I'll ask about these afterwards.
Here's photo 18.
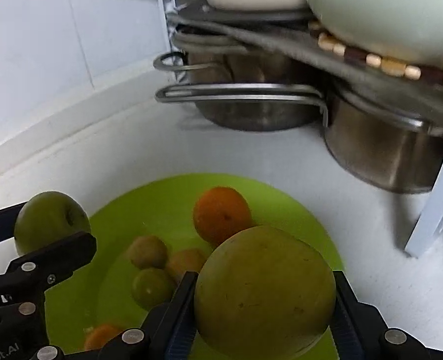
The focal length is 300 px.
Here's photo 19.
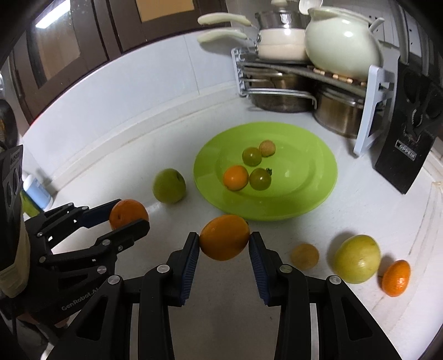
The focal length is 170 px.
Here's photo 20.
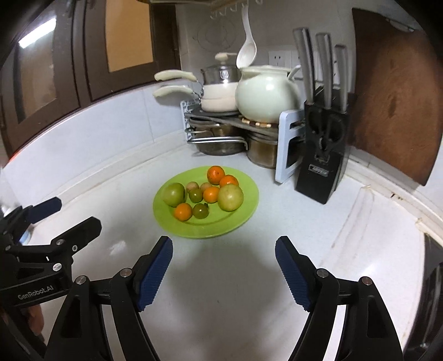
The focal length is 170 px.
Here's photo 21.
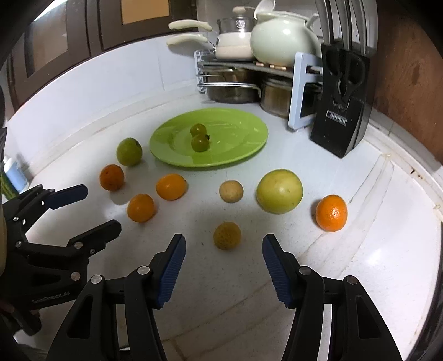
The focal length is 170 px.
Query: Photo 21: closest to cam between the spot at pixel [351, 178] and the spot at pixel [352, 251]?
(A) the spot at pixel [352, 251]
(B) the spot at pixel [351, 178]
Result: (A)
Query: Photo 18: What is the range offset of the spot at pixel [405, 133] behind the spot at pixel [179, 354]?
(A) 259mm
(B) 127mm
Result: (B)
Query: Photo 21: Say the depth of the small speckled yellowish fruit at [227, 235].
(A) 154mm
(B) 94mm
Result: (A)
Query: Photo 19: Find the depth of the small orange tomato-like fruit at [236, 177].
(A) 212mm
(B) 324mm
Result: (A)
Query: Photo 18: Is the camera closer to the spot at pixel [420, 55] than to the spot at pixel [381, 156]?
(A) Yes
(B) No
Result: (A)
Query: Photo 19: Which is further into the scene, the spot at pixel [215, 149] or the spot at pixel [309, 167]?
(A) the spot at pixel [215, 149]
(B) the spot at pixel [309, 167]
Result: (A)
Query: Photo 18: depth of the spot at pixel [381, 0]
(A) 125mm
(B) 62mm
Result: (A)
